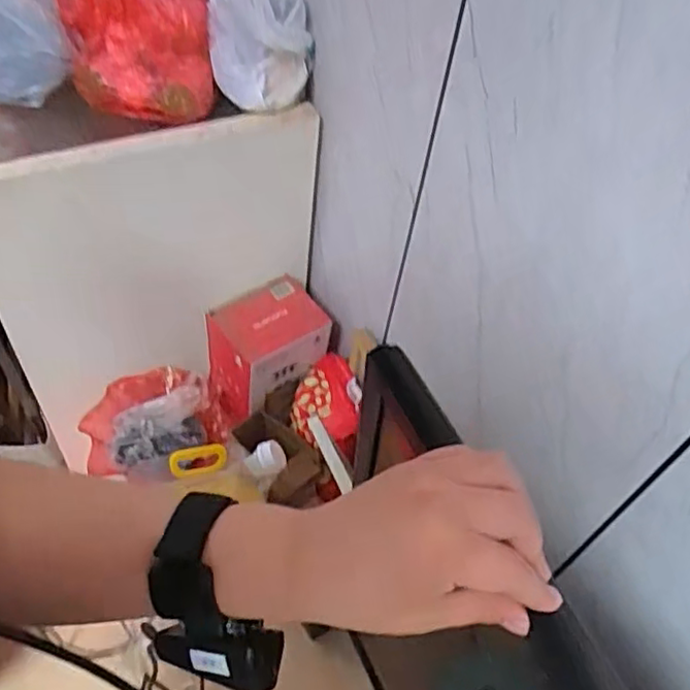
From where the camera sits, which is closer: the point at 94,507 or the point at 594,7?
the point at 94,507

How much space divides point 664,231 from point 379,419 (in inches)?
9.71

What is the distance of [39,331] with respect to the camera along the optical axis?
1.034 metres

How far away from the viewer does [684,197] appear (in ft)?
1.542

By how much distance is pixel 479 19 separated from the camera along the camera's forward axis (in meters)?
0.623

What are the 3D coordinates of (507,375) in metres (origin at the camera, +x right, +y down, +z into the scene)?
(0.178, 0.036, 0.733)

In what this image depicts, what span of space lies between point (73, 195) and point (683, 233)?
72.2 cm

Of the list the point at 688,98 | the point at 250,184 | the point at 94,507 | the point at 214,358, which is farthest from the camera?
the point at 214,358

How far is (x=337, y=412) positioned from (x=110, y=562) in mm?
733

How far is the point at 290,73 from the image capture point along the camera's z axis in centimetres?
93.5

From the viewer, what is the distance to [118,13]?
37.56 inches

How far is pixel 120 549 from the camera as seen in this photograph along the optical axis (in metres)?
0.347

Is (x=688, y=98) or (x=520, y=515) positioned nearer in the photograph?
(x=520, y=515)

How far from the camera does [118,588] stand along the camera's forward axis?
13.63 inches

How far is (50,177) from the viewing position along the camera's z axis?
2.737 ft

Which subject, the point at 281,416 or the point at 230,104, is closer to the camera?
the point at 230,104

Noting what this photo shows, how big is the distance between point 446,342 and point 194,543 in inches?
21.51

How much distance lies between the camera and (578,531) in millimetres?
667

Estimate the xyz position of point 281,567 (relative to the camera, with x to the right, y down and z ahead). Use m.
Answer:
(-0.031, 0.108, 0.310)

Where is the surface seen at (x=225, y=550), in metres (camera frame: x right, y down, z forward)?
(-0.061, 0.104, 0.323)

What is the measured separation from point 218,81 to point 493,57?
463mm

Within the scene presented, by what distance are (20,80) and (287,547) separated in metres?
0.897

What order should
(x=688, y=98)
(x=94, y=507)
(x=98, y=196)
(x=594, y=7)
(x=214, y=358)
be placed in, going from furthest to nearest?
1. (x=214, y=358)
2. (x=98, y=196)
3. (x=594, y=7)
4. (x=688, y=98)
5. (x=94, y=507)
